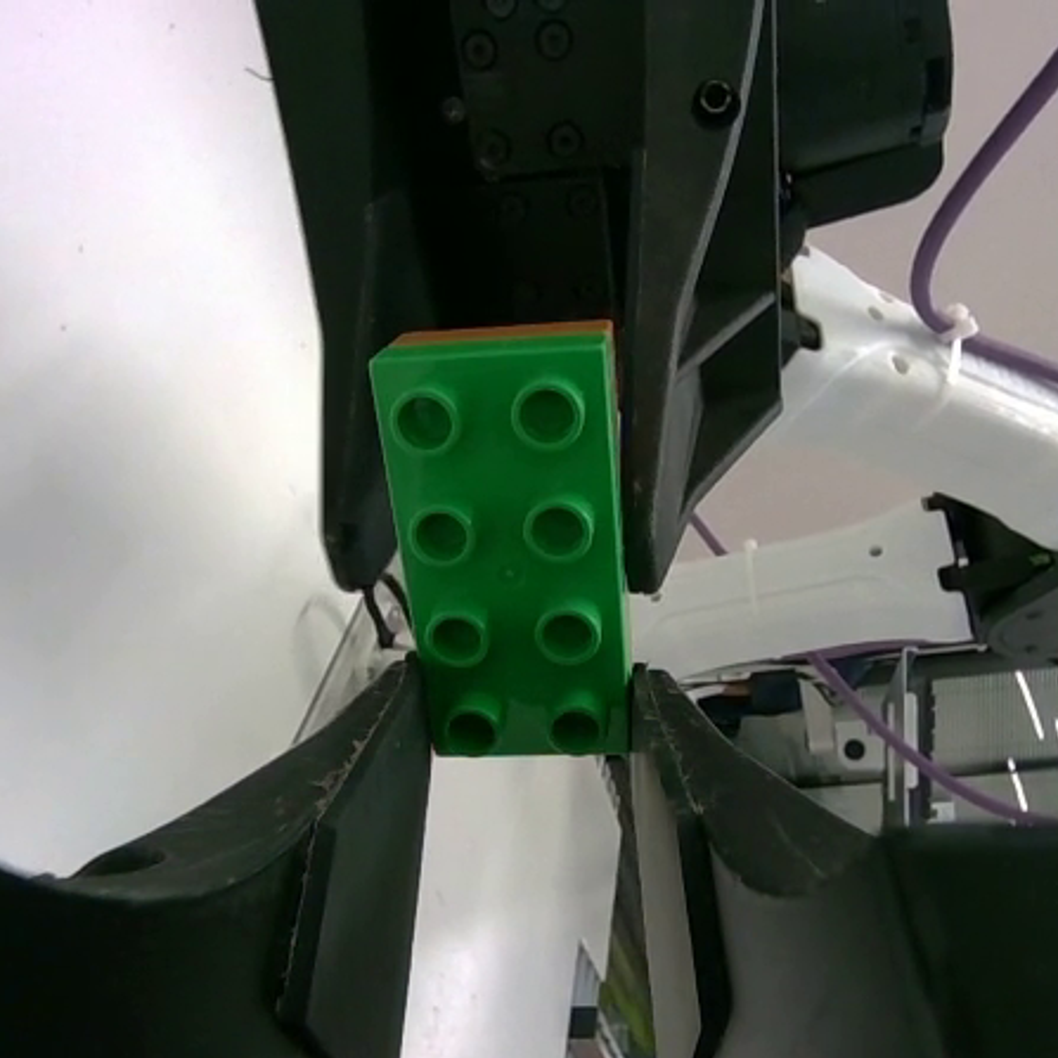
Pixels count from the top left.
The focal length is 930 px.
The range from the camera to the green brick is 5 inches.
